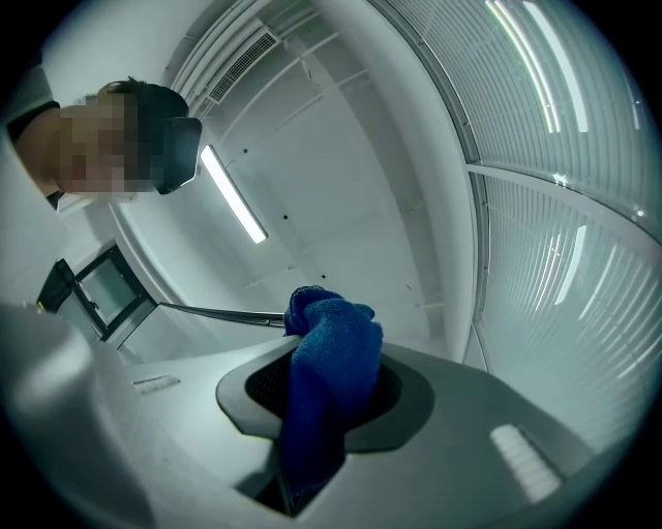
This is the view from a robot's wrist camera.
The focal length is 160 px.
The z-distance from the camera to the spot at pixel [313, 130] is 1.4 metres.
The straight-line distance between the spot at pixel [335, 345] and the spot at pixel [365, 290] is 2.5 metres.
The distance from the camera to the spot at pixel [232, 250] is 2.6 metres.
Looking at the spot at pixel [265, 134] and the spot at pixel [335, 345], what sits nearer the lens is the spot at pixel [335, 345].
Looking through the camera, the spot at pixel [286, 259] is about 2.5 metres away.
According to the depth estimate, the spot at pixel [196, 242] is 2.4 metres from the camera.
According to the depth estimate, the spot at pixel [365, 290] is 2.4 metres from the camera.
